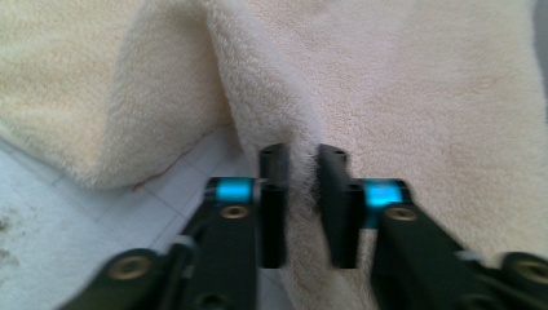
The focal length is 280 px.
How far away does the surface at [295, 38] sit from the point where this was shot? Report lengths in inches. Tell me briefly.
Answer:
In camera coordinates, the surface at [295, 38] has a depth of 7in.
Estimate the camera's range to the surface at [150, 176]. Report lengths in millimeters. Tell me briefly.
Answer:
The z-distance from the camera to the surface at [150, 176] is 114mm.
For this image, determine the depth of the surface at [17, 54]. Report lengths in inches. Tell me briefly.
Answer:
The distance between the lens and the surface at [17, 54] is 5in.
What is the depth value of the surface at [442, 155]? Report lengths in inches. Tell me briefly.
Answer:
The camera is separated from the surface at [442, 155] by 6in.
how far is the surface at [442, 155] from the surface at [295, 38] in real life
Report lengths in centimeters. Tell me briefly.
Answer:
Straight-line distance, the surface at [295, 38] to the surface at [442, 155]: 11cm.
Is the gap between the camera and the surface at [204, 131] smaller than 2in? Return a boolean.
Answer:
False
